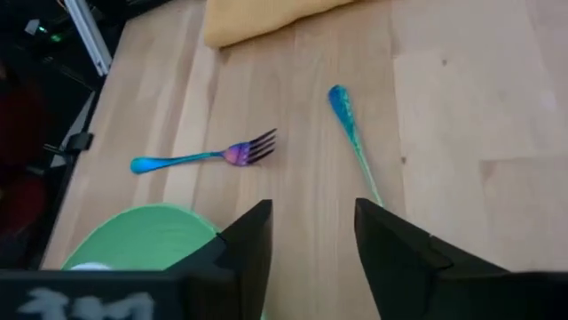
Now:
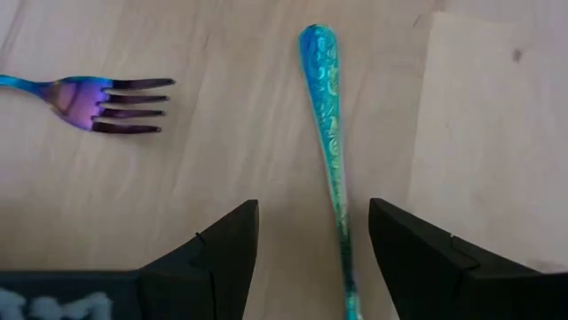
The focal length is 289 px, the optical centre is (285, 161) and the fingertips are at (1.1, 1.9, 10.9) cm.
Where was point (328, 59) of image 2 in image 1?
[344, 100]
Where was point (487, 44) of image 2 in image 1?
[426, 64]
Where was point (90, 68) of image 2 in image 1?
[239, 138]
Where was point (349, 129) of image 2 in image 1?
[362, 134]
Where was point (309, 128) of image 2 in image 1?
[343, 140]
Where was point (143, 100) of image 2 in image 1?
[263, 142]
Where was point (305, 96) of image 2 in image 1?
[338, 123]
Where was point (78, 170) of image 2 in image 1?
[242, 186]
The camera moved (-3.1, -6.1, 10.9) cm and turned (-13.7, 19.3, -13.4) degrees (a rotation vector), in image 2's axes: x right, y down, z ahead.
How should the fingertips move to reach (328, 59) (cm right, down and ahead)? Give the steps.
Match in image 1: (344, 100)
Lens distortion: small
Without the rotation = (344, 100) rotated by (13.7, -19.3, 13.4) degrees = (269, 30)
Disparity in x = 269 − 328 = -59 px
Pixels from centre = 269 − 285 = -16 px
Depth = (focal length × move right − pixels from centre × move ahead) ÷ disparity = (289 × (-3.1) − (-16) × 10.9) ÷ (-59) = (-895.9 − (-174.4)) ÷ (-59) = -721.5 ÷ (-59) = 12.2 cm
Right of the camera = (x − centre x) × depth ÷ focal length = (328 − 285) × 12.2 ÷ 289 = 1.8 cm
Down from the camera = (y − centre y) × depth ÷ focal length = (59 − 161) × 12.2 ÷ 289 = -4.3 cm
Offset = (right, down, depth) − fingertips = (1.8, -4.3, 12.2) − (1.1, 1.9, 10.9) = (0.7, -6.2, 1.3) cm
Between the fingers? no
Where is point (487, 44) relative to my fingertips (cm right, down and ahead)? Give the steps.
Match in image 1: (426, 64)
Lens distortion: small
Without the rotation = (426, 64) rotated by (13.7, -19.3, 13.4) degrees = (353, 21)
Disparity in x = 353 − 487 = -134 px
Pixels from centre = 353 − 285 = 68 px
Depth = (focal length × move right − pixels from centre × move ahead) ÷ disparity = (289 × (-3.1) − 68 × 10.9) ÷ (-134) = (-895.9 − 741.2) ÷ (-134) = -1637.1 ÷ (-134) = 12.2 cm
Right of the camera ≈ 8.7 cm
Down from the camera ≈ -5.0 cm
Offset = (right, down, depth) − fingertips = (8.7, -5.0, 12.2) − (1.1, 1.9, 10.9) = (7.6, -6.9, 1.3) cm
Between the fingers? no
